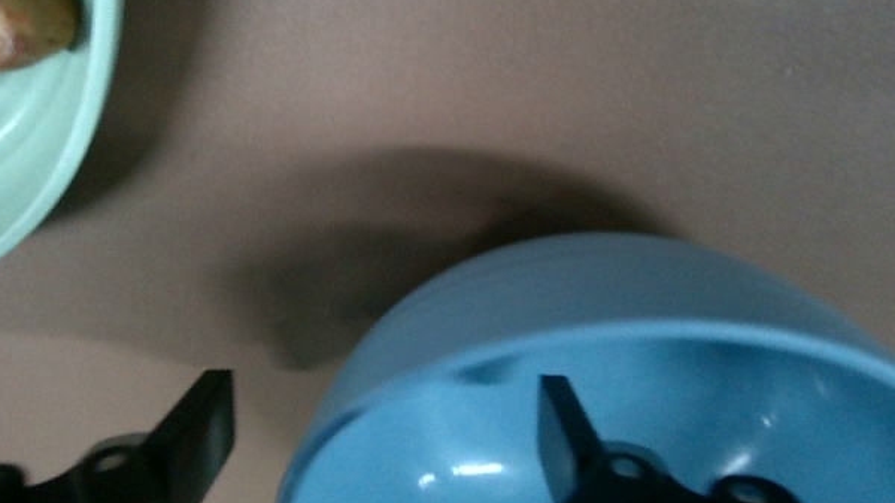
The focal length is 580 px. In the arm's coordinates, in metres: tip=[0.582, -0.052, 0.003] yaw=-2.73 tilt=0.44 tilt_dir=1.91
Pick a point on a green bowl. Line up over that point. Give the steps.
Green bowl: pixel (18, 129)
Where the gripper would land: (386, 410)
Offset right in the picture: about -0.073 m
Offset up in the picture: about 0.088 m
Picture right, in the arm's axes = (cos(yaw), sin(yaw)) = (cos(-2.73), sin(-2.73)) = (-0.916, -0.400)
Picture up, in the arm's axes = (-sin(yaw), cos(yaw)) = (0.400, -0.916)
Move = offset right * picture right + offset up * picture up = -0.073 * (-0.916, -0.400) + 0.088 * (0.400, -0.916) = (0.102, -0.051) m
Target = tip + move = (0.582, -0.052) + (0.102, -0.051) = (0.684, -0.103) m
Distance to move = sqrt(0.102^2 + (-0.051)^2) = 0.114 m
Lined up to begin with (within 0.02 m)? 0.114 >= 0.02, so no
